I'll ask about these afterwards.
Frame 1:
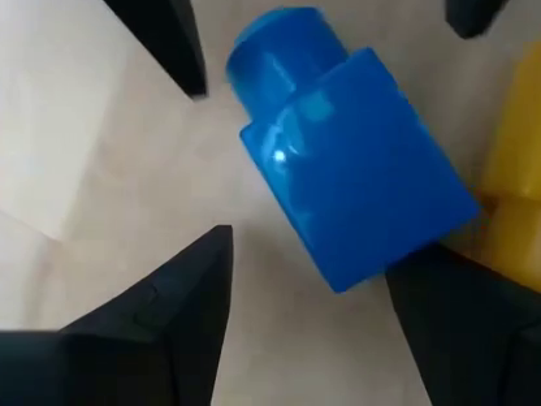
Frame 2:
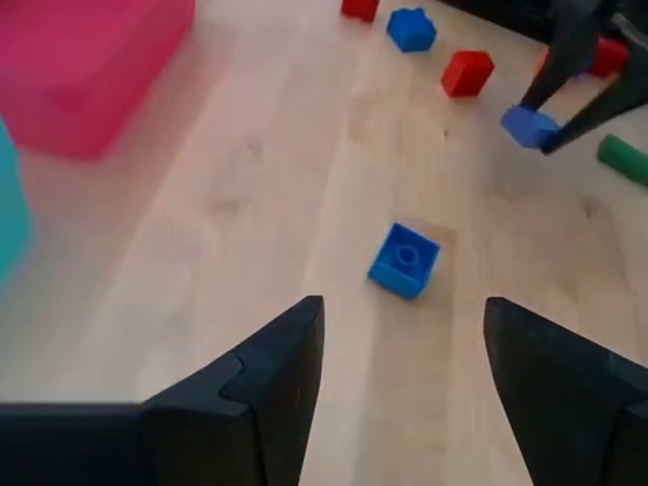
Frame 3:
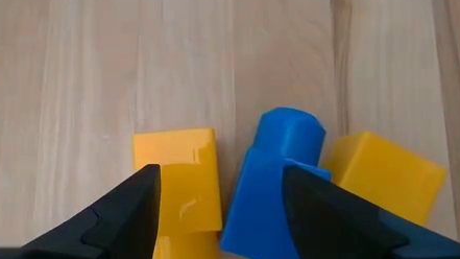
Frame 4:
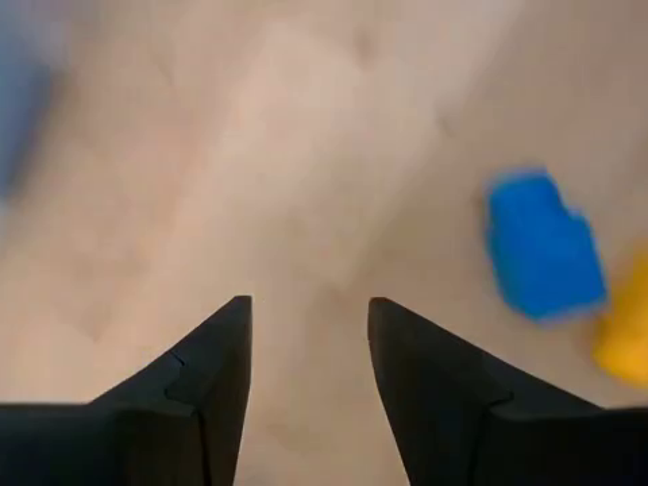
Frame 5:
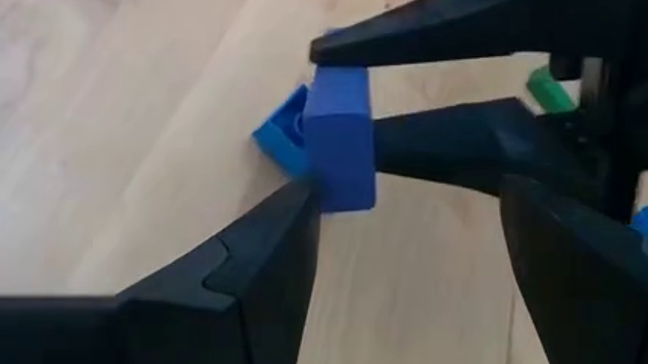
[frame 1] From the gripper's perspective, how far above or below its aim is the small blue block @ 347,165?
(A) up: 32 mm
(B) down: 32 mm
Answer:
A
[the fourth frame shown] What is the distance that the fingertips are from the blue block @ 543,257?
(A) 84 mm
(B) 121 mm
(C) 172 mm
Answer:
B
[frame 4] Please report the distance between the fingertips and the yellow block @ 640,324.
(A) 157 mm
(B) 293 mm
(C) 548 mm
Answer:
A
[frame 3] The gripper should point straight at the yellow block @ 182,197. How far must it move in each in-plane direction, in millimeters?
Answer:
left: 13 mm; down: 10 mm
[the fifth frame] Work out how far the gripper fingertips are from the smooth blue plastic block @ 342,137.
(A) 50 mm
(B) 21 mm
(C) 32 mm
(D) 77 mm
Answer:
B
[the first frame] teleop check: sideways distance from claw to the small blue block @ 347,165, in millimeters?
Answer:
right: 4 mm
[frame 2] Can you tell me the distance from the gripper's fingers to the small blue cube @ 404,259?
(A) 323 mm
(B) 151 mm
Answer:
B
